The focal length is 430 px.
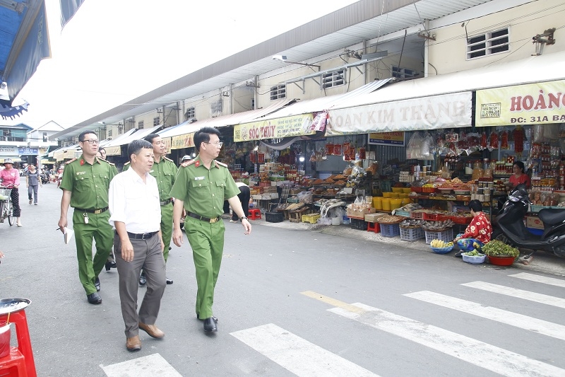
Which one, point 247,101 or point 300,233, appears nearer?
point 300,233

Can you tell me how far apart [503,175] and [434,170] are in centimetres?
199

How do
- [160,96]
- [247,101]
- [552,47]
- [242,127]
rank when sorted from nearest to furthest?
[552,47], [242,127], [247,101], [160,96]

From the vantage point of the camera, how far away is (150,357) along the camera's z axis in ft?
12.3

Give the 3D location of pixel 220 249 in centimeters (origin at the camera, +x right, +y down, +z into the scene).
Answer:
(-66, 65, 460)

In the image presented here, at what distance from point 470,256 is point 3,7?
772 cm

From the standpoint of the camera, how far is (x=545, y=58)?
7957 millimetres

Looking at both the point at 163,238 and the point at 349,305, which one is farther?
the point at 163,238

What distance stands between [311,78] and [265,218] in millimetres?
4734

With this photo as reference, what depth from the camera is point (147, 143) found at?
4.09m

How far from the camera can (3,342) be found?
8.37ft

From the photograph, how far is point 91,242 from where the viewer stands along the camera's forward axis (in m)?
5.46

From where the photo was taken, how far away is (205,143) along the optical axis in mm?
4570

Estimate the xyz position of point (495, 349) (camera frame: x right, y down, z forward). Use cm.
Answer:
(192, 145, 388)

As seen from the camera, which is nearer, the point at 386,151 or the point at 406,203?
the point at 406,203

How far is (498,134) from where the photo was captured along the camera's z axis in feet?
30.3

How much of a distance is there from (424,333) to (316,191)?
8.96 metres

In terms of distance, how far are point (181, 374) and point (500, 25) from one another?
940cm

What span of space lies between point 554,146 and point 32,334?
10.00 m

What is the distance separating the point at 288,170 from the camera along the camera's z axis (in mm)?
15391

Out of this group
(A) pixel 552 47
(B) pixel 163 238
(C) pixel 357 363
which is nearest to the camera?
(C) pixel 357 363

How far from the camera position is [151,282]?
4035 millimetres

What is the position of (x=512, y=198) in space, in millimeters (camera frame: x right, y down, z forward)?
(4162, 179, 7812)
